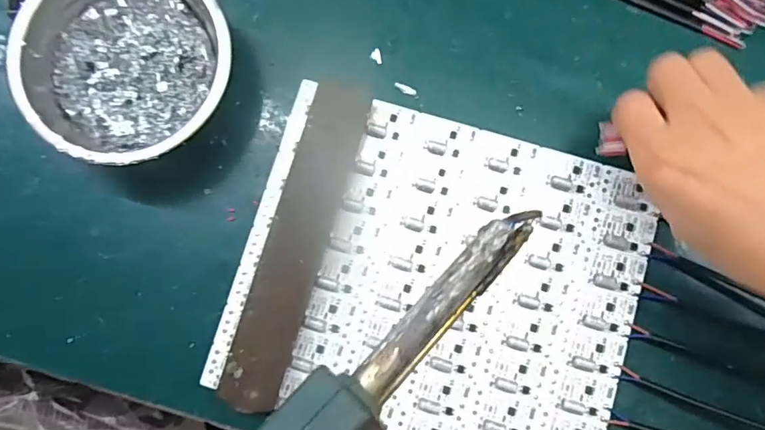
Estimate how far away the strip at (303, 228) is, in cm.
30.5
